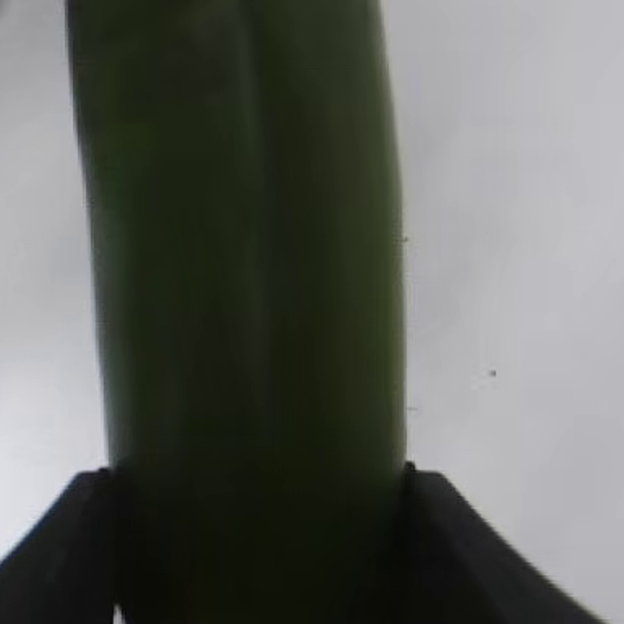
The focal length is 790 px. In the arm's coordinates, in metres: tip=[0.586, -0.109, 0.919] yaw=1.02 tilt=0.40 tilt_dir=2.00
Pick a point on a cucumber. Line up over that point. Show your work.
Cucumber: at (235, 117)
Where the gripper would land: (258, 526)
Offset right in the picture ≈ -0.008 m
Offset up in the picture ≈ 0.057 m
Picture right, in the arm's axes = (cos(yaw), sin(yaw)) = (cos(1.02), sin(1.02)) = (0.523, 0.852)
Picture up, in the arm's axes = (-sin(yaw), cos(yaw)) = (-0.852, 0.523)
Move = offset right · picture right + offset up · picture up = -0.008 · (0.523, 0.852) + 0.057 · (-0.852, 0.523) = (-0.053, 0.023) m
Target = tip + move = (0.586, -0.109) + (-0.053, 0.023) = (0.533, -0.086) m
Length of the move = √((-0.053)² + 0.023²) = 0.058 m
Lined up already (within 0.02 m)? 0.058 ≥ 0.02, so no
